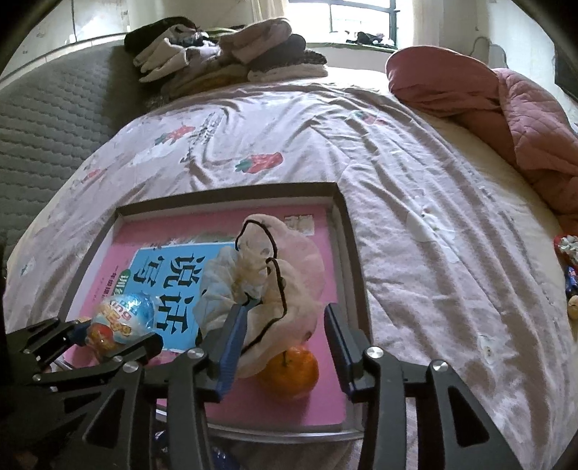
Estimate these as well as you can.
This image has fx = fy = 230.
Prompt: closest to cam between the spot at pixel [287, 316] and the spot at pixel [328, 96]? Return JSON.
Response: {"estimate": "spot at pixel [287, 316]"}

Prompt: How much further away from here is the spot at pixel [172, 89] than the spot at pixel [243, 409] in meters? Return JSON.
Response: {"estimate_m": 0.782}

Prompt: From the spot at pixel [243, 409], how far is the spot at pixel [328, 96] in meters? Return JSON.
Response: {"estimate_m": 0.654}

